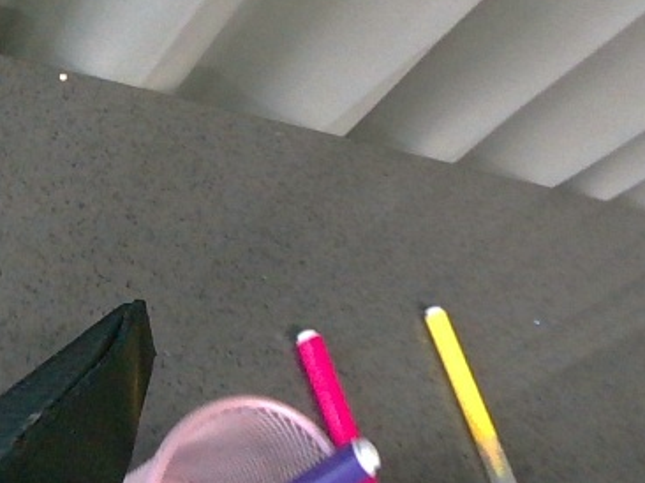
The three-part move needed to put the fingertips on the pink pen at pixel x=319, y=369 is 3.5cm left, 23.8cm down and 23.3cm forward.
